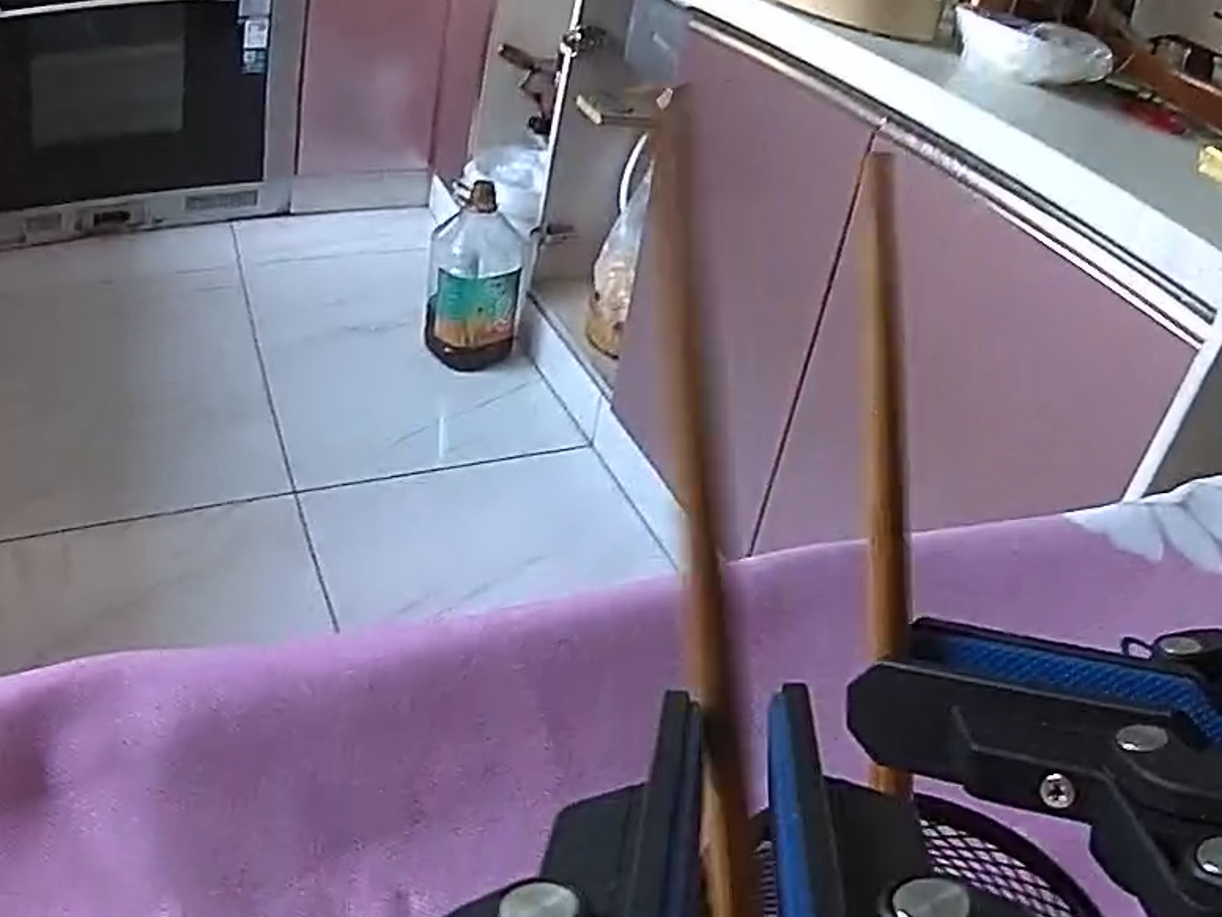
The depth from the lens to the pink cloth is 187 millimetres.
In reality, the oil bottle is 170 millimetres wide.
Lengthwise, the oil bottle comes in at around 345 millimetres.
